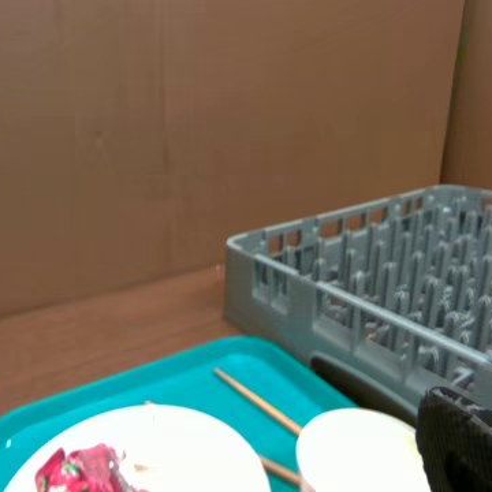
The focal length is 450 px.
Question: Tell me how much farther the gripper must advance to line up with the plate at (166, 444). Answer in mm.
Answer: ~185 mm

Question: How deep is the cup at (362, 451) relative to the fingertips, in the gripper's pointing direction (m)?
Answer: ~0.116 m

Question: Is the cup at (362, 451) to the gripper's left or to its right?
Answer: Right

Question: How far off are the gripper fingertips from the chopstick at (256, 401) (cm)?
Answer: ~34.1 cm

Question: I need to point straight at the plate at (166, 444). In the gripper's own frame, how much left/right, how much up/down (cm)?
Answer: Left 3.4 cm and down 23.5 cm

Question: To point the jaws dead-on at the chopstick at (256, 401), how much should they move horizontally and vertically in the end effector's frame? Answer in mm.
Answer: Right 46 mm and down 240 mm

